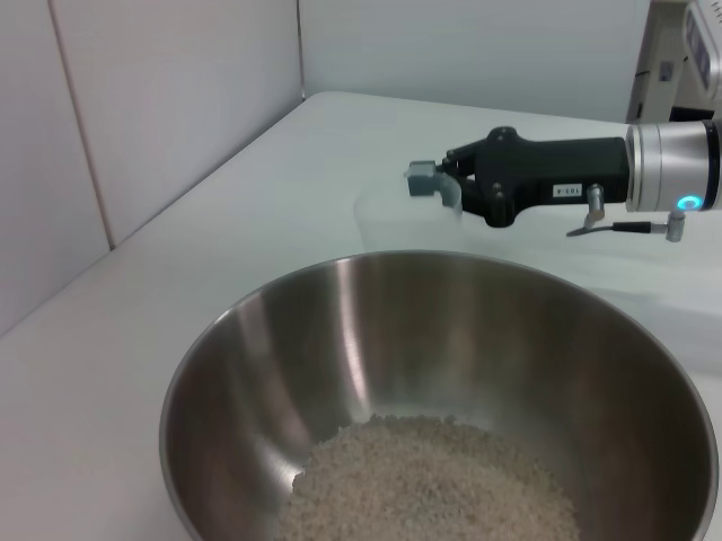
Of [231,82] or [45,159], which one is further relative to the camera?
[231,82]

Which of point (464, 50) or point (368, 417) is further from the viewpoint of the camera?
point (464, 50)

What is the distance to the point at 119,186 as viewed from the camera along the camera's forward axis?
0.55m

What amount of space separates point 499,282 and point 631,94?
1.687 ft

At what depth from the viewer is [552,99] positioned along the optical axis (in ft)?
2.65

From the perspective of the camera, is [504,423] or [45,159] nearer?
[504,423]

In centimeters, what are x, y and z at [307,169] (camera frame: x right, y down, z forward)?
(-4.5, -10.1, 66.8)

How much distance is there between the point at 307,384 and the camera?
0.38 meters

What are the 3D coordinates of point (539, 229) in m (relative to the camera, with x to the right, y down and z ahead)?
(0.152, -0.036, 0.563)

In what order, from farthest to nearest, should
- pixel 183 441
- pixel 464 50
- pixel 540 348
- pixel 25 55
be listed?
pixel 464 50, pixel 25 55, pixel 540 348, pixel 183 441

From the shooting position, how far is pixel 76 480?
14.44 inches

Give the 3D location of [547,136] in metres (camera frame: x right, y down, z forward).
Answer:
(0.200, -0.141, 0.713)

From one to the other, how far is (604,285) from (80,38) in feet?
1.33

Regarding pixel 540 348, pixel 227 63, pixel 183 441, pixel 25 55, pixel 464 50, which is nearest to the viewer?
pixel 183 441

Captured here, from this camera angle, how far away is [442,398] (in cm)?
39.5

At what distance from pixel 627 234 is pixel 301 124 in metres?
0.37

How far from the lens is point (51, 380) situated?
43.1 cm

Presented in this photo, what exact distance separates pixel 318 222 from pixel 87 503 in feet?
0.98

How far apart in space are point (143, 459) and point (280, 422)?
0.08m

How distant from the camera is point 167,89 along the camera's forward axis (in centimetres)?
58.2

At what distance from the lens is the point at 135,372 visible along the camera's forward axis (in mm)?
435

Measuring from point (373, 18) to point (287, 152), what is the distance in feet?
0.71

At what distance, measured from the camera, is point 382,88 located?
2.762 feet
